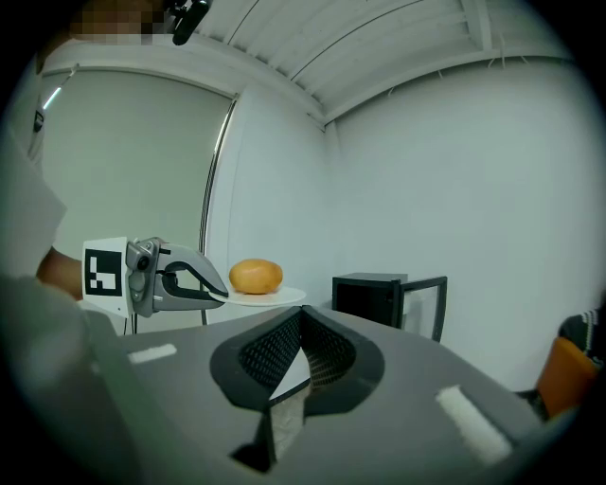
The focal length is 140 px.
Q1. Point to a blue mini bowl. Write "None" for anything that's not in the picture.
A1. None

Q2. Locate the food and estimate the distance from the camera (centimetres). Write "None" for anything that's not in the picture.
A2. 255,277, 20.9 centimeters

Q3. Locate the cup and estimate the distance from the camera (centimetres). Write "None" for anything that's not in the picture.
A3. None

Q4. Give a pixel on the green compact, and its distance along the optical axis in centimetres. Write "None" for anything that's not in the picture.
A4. None

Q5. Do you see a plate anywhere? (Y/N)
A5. Y.

